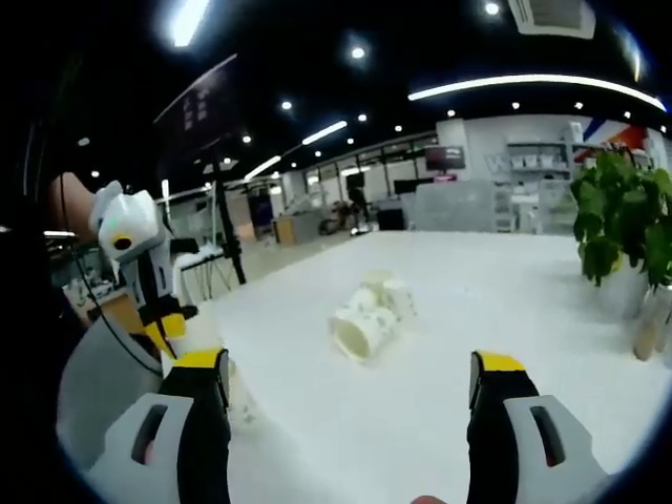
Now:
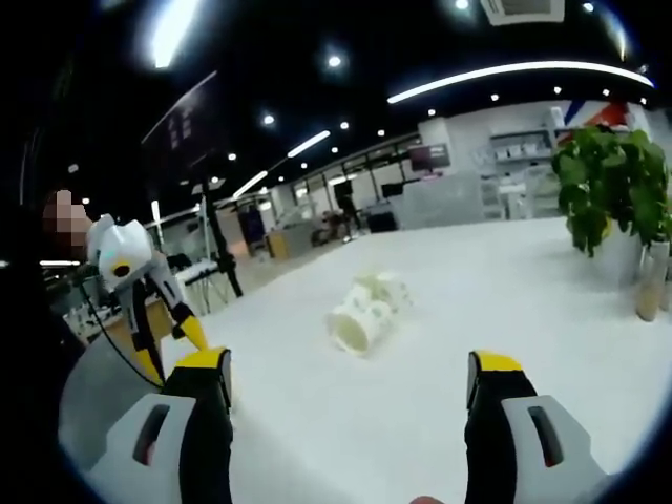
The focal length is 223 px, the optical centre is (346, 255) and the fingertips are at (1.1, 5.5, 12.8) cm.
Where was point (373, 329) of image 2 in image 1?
[376, 337]
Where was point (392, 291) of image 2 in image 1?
[397, 299]
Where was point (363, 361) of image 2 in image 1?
[364, 368]
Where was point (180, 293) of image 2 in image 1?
[171, 285]
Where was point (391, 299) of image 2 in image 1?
[395, 308]
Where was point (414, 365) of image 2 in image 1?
[413, 379]
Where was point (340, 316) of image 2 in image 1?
[343, 321]
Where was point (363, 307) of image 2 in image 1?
[368, 313]
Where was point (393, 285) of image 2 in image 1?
[399, 293]
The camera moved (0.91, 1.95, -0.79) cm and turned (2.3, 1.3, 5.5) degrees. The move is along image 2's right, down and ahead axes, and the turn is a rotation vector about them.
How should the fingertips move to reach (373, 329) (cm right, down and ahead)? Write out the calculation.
In image 1: (376, 337)
Lens distortion: too large to triangulate
Estimated depth: about 30.6 cm
Right of the camera: about 3.9 cm
Down from the camera: about 10.5 cm
From the fingertips = (right, down, depth) - fingertips = (3.9, 10.5, 30.6) - (1.1, 5.5, 12.8) = (2.8, 5.0, 17.8) cm
Is that point where the fingertips would close? no
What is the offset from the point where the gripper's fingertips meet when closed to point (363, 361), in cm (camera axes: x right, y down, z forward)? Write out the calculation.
In image 1: (364, 368)
Lens distortion: too large to triangulate
Estimated depth: about 29.9 cm
Right of the camera: about 2.5 cm
Down from the camera: about 15.5 cm
From the fingertips = (right, down, depth) - fingertips = (2.5, 15.5, 29.9) - (1.1, 5.5, 12.8) = (1.4, 10.0, 17.1) cm
Is that point where the fingertips would close? no
